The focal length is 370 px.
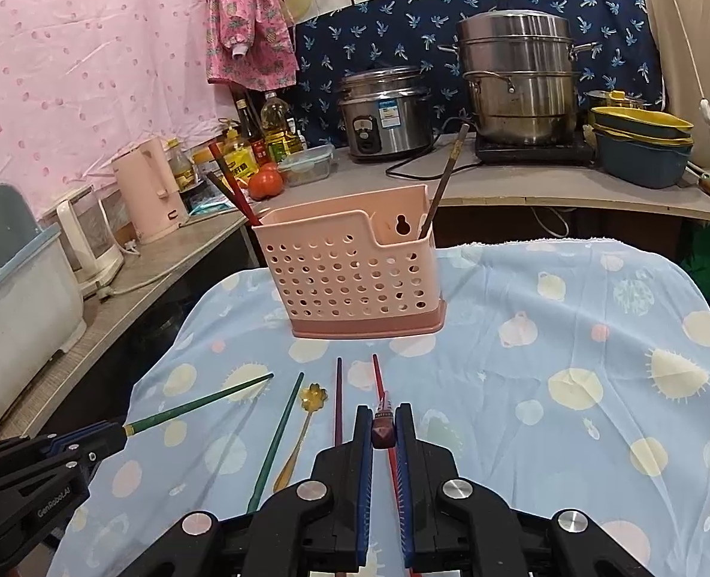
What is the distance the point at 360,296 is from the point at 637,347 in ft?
0.93

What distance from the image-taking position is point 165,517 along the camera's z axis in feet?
0.85

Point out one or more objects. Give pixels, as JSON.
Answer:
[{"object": "dark red chopstick", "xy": [383, 425]}]

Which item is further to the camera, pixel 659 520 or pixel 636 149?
pixel 636 149

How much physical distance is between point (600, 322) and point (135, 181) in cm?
93.6

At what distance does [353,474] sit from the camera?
8.0 cm

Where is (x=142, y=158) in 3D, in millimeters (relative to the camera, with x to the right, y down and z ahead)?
(-503, -316, 736)

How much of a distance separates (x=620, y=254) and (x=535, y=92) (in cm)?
46.8

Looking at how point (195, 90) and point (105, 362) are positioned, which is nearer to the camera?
point (105, 362)

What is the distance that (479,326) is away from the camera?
1.235ft

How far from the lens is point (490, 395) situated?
296 mm

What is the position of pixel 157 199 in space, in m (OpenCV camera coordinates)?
(-0.477, -0.224, 0.792)

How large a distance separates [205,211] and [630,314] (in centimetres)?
92.4

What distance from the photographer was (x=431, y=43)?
3.147 ft

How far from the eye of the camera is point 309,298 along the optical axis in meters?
0.41

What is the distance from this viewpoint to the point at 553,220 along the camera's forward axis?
2.092 feet

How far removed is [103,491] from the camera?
29.1 centimetres
